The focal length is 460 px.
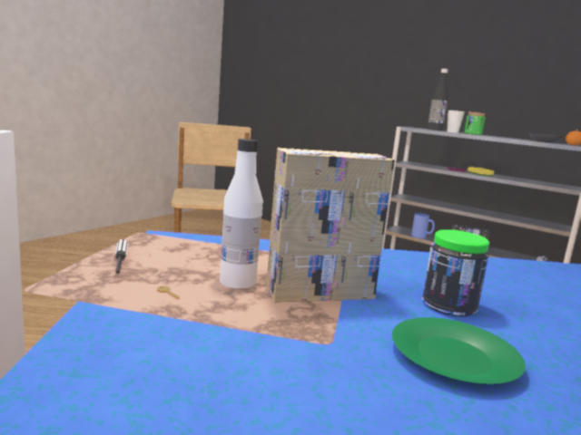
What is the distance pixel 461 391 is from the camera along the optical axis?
513 mm

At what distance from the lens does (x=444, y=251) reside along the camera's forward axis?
0.691 meters

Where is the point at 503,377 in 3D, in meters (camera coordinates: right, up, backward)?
(0.240, -0.181, -0.523)

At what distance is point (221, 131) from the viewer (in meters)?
2.747

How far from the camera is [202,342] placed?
0.565 m

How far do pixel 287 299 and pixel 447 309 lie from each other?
24.1 cm

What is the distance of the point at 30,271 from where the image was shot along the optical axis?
252.5 cm

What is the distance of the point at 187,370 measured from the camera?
50.5 cm

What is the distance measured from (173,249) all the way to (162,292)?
203 millimetres

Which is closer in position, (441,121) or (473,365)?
(473,365)

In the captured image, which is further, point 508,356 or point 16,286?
point 16,286

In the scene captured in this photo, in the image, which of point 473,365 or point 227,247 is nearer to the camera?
point 473,365

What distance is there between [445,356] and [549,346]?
0.174m

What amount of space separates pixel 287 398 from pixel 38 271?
2.480 m

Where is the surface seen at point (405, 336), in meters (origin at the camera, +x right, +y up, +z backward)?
(0.149, -0.155, -0.601)

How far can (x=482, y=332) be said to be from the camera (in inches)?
24.73

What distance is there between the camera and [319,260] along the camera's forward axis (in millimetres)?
696
